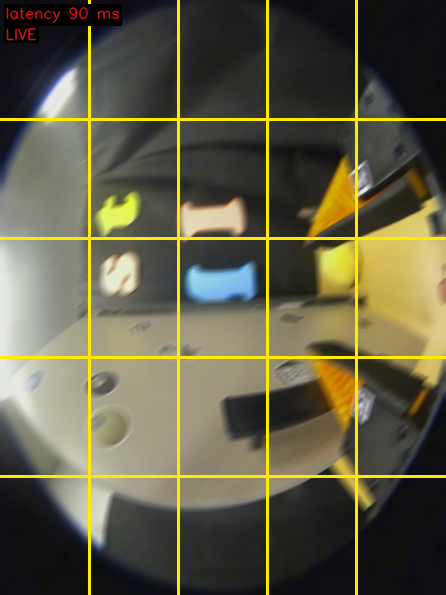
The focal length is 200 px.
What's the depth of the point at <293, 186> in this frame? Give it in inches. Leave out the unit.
29.5
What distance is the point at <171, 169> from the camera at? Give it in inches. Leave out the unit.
27.8
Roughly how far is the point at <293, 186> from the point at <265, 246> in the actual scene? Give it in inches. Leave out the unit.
13.0
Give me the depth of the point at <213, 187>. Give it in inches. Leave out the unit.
29.4
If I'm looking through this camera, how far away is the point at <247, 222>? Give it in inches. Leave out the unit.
30.3
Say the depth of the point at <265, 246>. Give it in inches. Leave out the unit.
30.7
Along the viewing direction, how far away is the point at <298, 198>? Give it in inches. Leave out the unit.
30.4
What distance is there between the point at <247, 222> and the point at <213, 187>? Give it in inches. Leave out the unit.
8.7
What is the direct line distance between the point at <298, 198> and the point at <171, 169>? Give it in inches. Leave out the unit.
25.5
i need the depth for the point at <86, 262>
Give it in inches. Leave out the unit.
28.6
